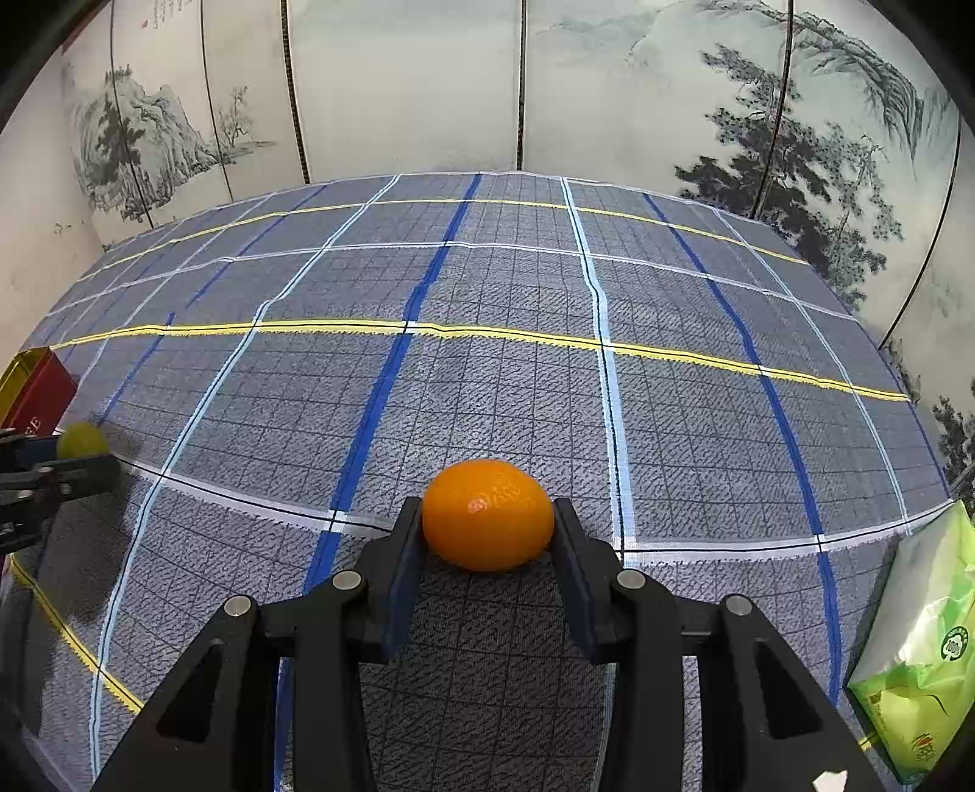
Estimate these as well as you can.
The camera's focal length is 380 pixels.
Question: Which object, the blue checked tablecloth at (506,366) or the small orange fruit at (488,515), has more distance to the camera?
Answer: blue checked tablecloth

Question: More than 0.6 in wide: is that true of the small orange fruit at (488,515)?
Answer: yep

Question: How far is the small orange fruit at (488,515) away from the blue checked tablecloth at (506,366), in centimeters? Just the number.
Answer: 9.3

